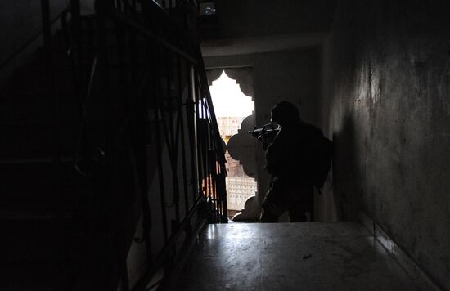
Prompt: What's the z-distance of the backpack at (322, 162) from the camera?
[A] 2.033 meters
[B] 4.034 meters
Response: B

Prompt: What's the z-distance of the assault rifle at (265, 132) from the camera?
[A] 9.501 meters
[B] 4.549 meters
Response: B

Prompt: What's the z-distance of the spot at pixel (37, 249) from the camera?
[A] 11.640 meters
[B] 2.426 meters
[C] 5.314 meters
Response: B

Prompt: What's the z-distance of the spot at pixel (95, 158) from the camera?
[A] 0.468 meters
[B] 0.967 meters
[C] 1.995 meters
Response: C

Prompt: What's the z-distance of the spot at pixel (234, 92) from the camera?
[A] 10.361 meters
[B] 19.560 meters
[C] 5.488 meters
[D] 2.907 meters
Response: C

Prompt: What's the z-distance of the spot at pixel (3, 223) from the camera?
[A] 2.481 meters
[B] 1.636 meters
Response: A

